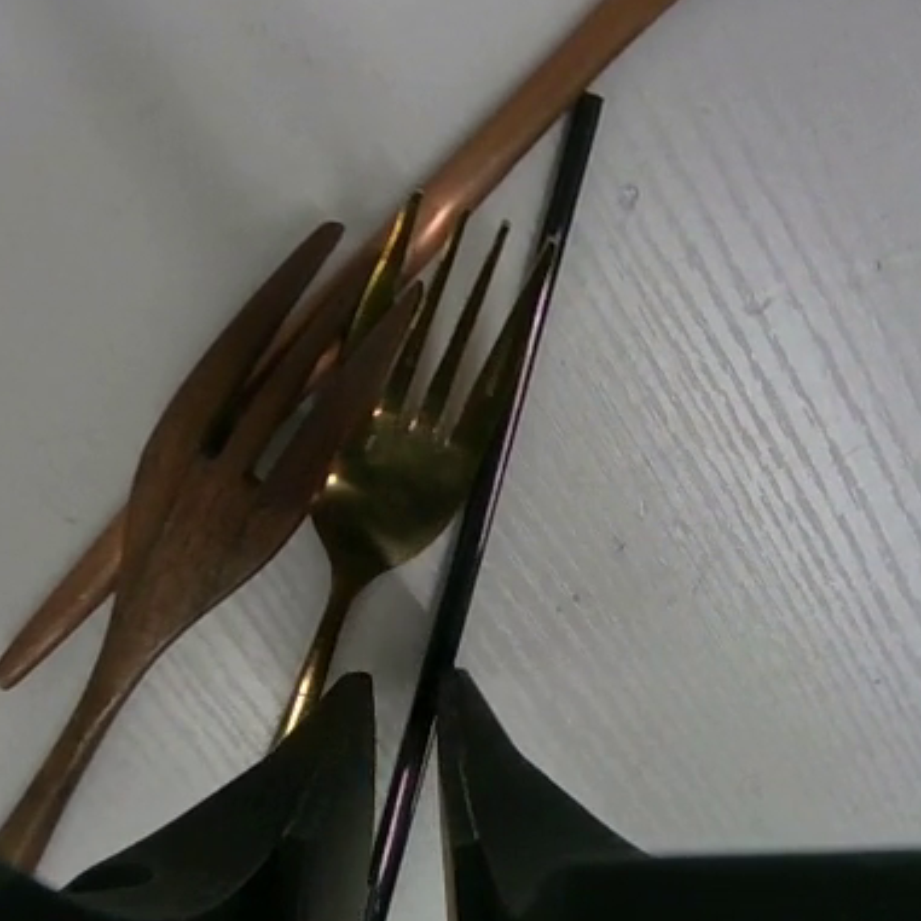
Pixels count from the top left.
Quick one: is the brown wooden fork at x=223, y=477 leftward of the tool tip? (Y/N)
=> Y
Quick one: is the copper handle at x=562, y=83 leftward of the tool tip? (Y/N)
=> N
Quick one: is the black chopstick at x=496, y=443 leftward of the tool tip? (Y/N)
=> N
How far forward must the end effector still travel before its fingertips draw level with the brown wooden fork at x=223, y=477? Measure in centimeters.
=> 2 cm
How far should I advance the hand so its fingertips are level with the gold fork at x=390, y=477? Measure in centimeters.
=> 2 cm
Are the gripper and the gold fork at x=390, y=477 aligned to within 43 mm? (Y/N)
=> Y
